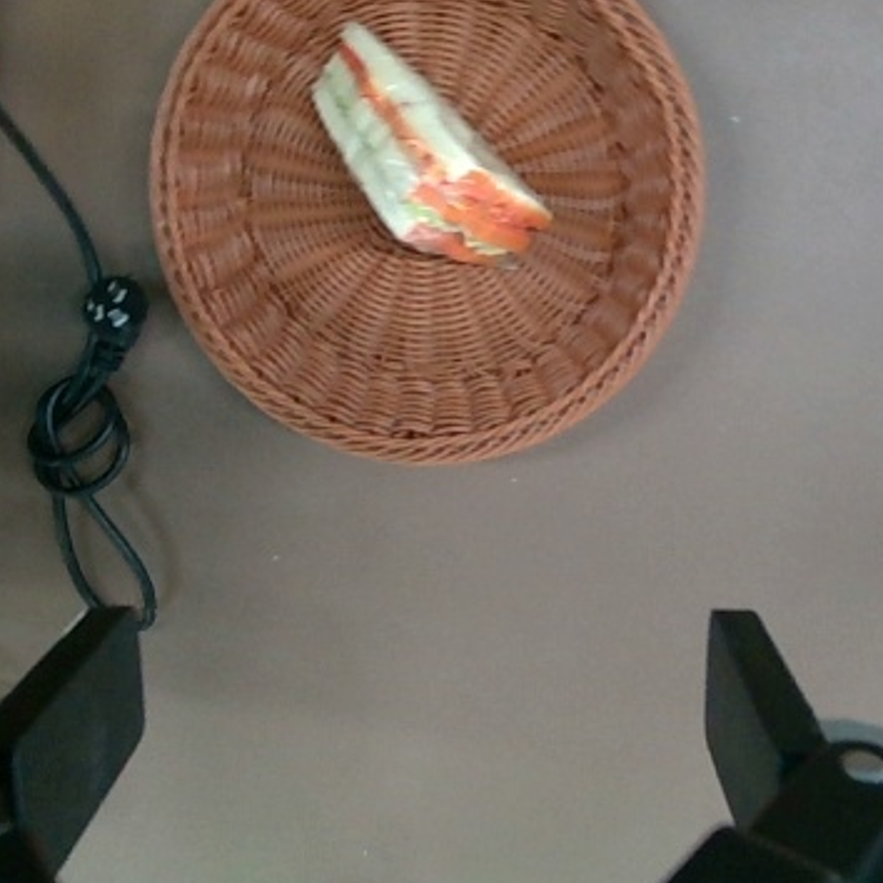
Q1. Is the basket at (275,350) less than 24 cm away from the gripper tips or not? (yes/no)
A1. no

